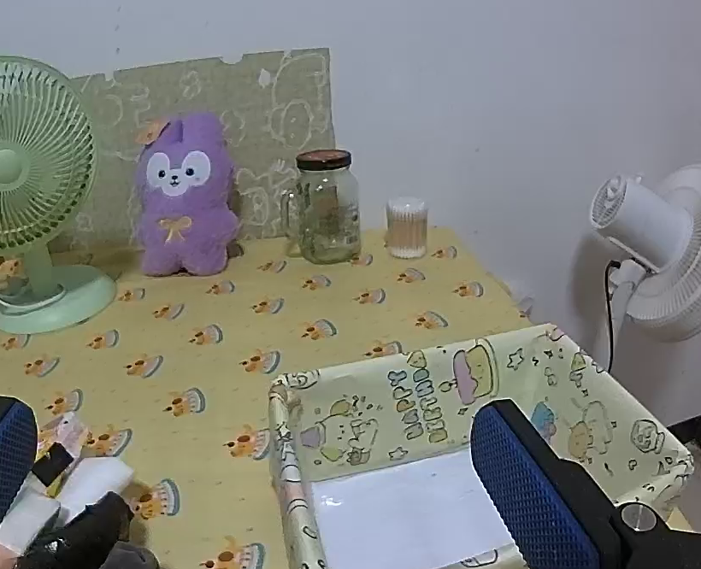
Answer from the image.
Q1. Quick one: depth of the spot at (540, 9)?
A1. 71.2 centimetres

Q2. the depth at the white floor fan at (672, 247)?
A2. 69.7 centimetres

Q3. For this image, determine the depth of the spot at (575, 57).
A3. 75.2 centimetres

